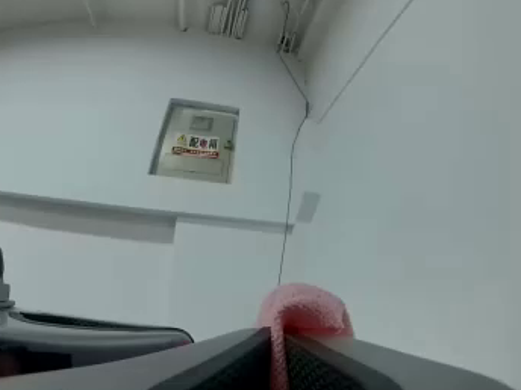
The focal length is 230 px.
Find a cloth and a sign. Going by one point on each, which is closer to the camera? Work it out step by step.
Cloth: at (299, 310), depth ≈ 10.5 cm
Sign: at (197, 147), depth ≈ 134.3 cm
Comparison: 10.5 < 134.3
Closer to the camera: cloth
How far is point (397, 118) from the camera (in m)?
0.750
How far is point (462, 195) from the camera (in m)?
0.495
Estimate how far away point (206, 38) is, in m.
1.562
